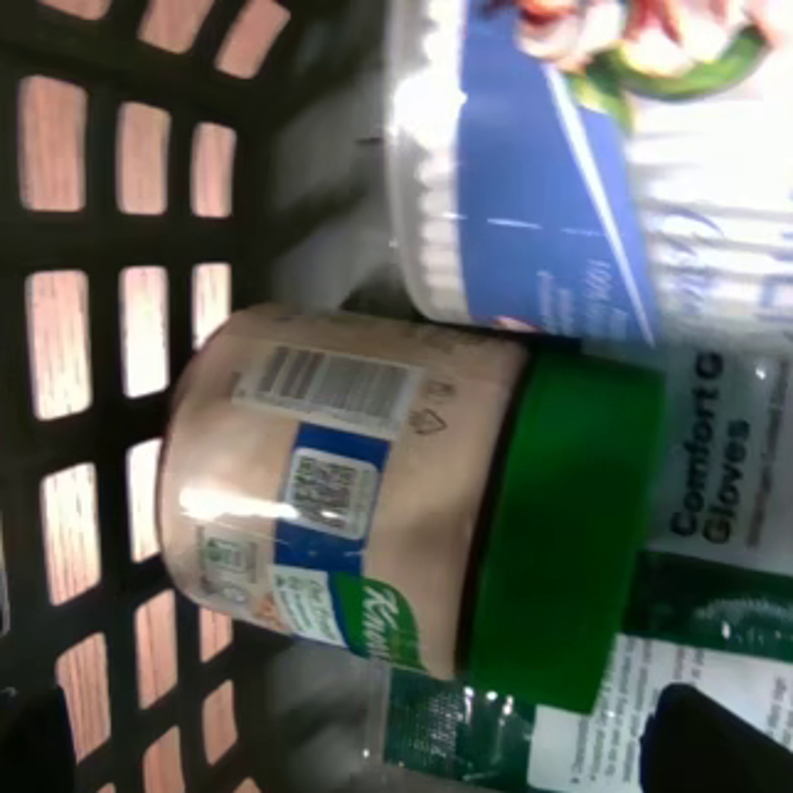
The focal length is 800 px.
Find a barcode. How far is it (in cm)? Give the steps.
Location: (353, 390)
Edges: (254, 372), (411, 403)
Size in pixels = sqrt((411 - 254)**2 + (403 - 372)**2) = 160 px
Actual size ~ 2.9 cm
Depth = focal length * actual size / size in pixels = 800 * 2.9 / 160 = 14.5 cm
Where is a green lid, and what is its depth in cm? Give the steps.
Location: (582, 456)
Edges: (523, 698), (607, 364)
Size in pixels = sqrt((607 - 523)**2 + (698 - 364)**2) = 344 px
Actual size ~ 5.8 cm
Depth = focal length * actual size / size in pixels = 800 * 5.8 / 344 = 13.5 cm
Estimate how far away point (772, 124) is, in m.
0.093
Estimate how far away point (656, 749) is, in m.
0.093
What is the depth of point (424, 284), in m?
0.126
